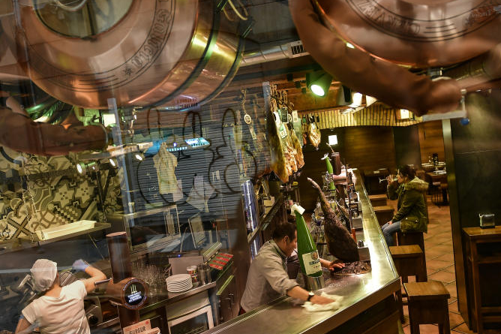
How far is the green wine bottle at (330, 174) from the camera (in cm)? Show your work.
Edges: (327, 154), (332, 190)
True size ≈ 39.4 cm
Size in pixels = √((332 − 327)² + (190 − 154)²) = 36 px
Focal length ≈ 410 px
Depth = focal length × true size / size in pixels = 410 × 39.4 / 36 = 448.7 cm
